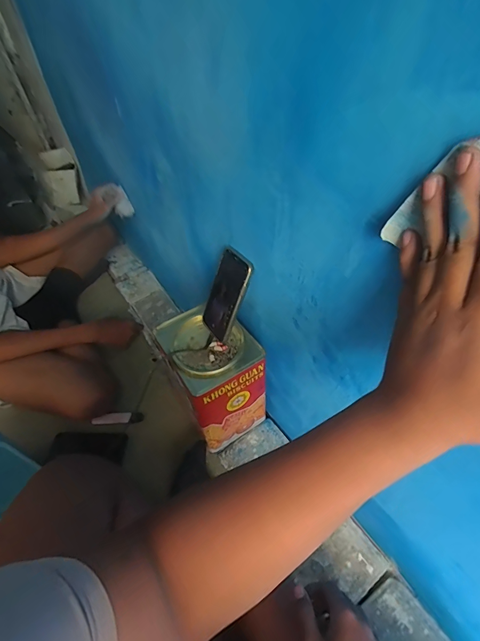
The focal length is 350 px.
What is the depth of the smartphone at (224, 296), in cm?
54.9
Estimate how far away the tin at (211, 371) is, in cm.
67.2
